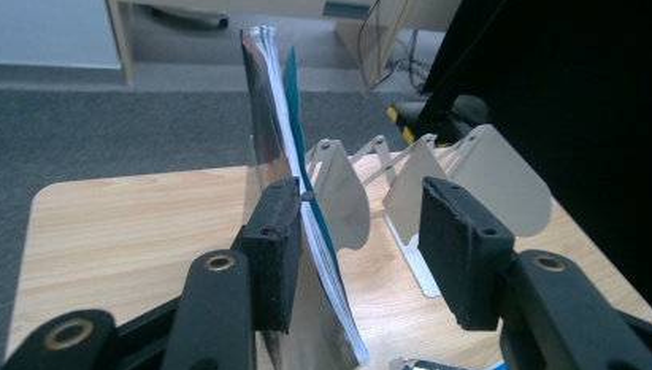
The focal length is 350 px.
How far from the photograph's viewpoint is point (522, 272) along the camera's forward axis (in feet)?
0.214

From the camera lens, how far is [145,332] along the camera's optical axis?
6.1 cm

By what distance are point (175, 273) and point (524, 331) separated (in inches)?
15.17

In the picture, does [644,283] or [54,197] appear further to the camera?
[644,283]

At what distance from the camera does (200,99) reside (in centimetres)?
148.7

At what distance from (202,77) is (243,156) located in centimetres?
52.0

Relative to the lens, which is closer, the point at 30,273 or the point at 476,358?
the point at 30,273

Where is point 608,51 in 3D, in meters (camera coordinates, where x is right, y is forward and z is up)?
(0.977, 1.182, 0.461)

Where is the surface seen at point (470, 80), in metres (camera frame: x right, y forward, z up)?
(0.688, 1.634, 0.499)

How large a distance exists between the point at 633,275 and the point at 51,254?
5.099ft

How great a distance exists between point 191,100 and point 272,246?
1.551m

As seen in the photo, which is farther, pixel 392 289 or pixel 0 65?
pixel 0 65

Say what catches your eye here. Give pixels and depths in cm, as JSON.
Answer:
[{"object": "magazine", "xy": [322, 262], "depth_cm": 12.6}]

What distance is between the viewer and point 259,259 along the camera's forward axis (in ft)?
0.239

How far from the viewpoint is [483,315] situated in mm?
77

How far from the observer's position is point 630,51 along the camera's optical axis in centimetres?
112.4

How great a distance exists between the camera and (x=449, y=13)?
1709 mm

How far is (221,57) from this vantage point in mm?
1715
